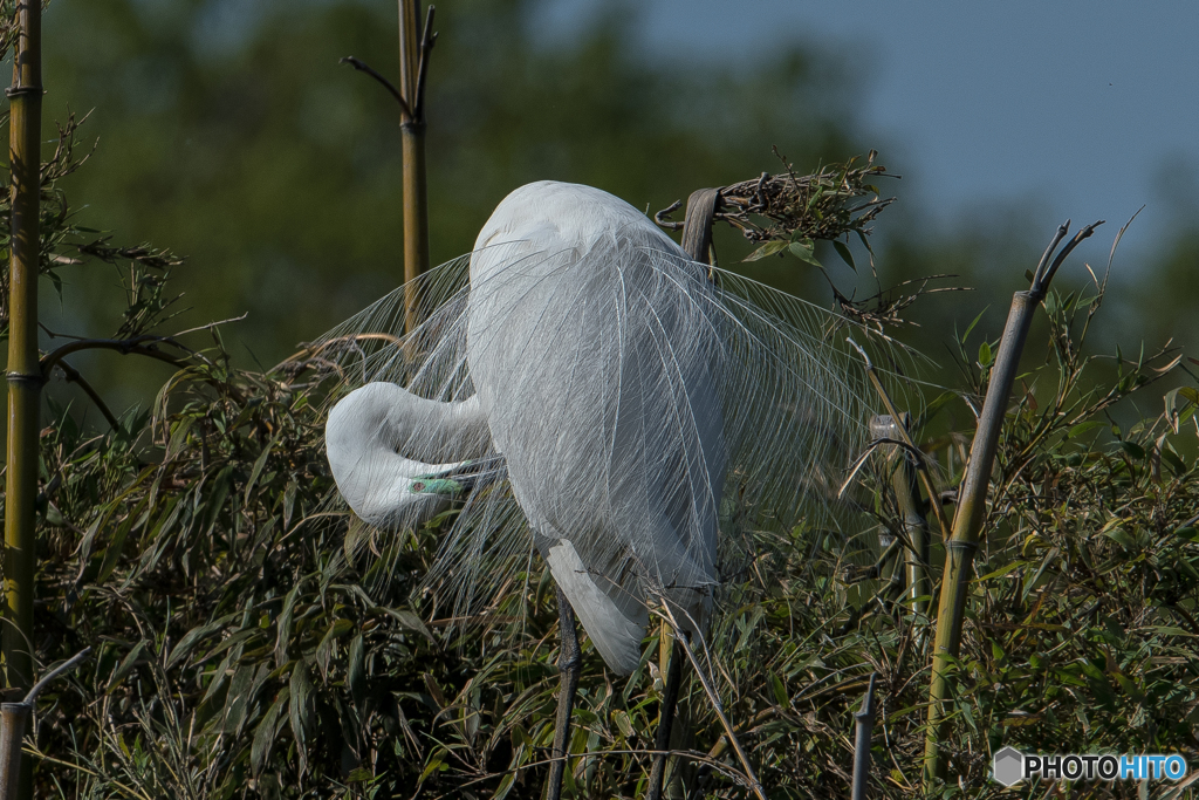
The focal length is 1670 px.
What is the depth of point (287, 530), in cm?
193.6
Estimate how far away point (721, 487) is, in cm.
162.5
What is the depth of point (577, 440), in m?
1.58
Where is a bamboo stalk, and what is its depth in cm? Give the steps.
Pixel: (978, 504)
Edges: (925, 787), (1063, 226)
Size in pixels = sqrt((1063 - 925)^2 + (787 - 226)^2) = 578 px
Real size: about 54.0 cm
Distance = focal length * real size / size in pixels = 1670 * 54.0 / 578 = 156.0 cm
